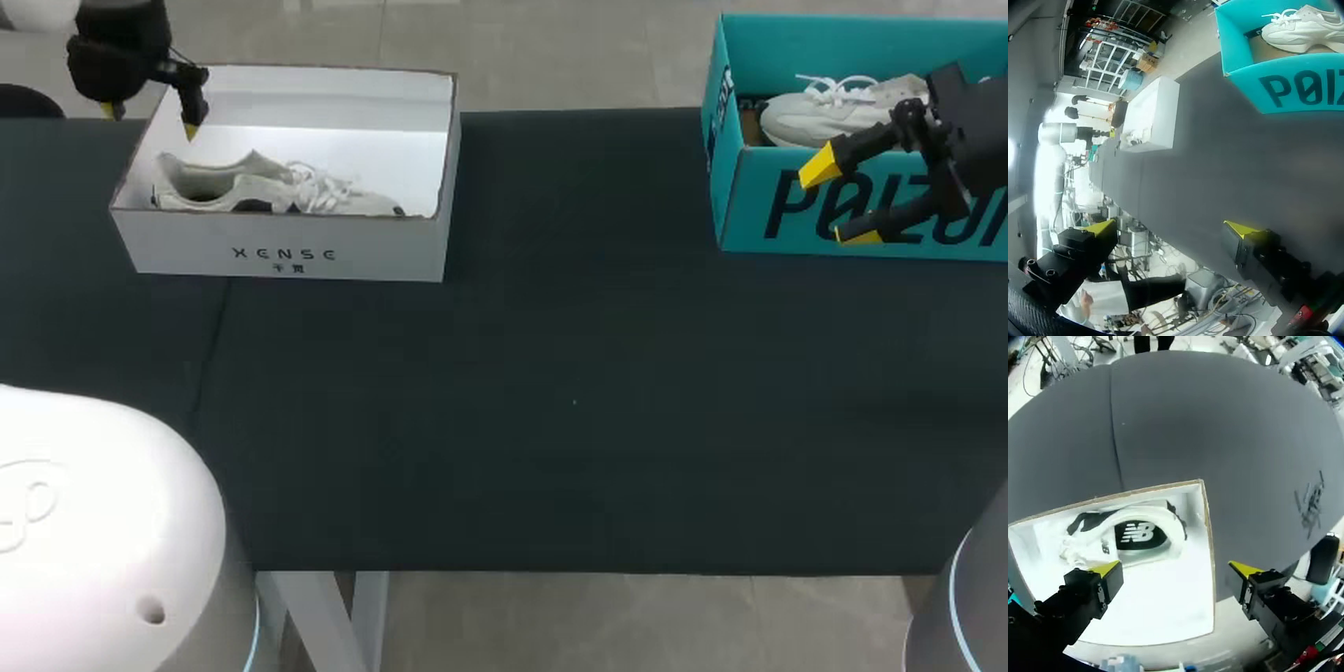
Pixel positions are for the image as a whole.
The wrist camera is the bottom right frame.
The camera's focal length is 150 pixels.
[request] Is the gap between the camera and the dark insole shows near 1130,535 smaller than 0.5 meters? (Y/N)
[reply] Y
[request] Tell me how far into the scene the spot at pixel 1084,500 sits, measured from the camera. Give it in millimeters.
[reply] ~246 millimeters
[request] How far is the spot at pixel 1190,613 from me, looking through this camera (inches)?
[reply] ~10.8 inches
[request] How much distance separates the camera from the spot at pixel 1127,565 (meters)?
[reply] ~0.183 meters
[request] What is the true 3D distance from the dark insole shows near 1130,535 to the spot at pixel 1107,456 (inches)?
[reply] ~6.0 inches
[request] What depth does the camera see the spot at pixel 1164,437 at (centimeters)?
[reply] ~25.8 centimeters
